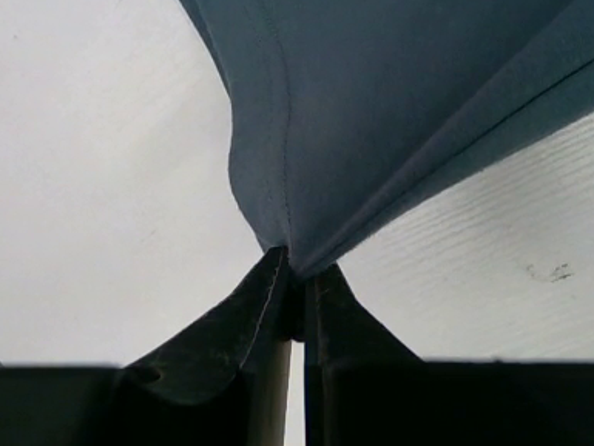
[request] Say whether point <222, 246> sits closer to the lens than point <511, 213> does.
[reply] no
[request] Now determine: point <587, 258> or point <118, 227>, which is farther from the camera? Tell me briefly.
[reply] Point <118, 227> is the more distant one.
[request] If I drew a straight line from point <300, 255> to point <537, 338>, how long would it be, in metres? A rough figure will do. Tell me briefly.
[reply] About 0.16 meters, straight-line.
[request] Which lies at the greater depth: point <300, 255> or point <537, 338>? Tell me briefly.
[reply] Point <537, 338>, by depth.
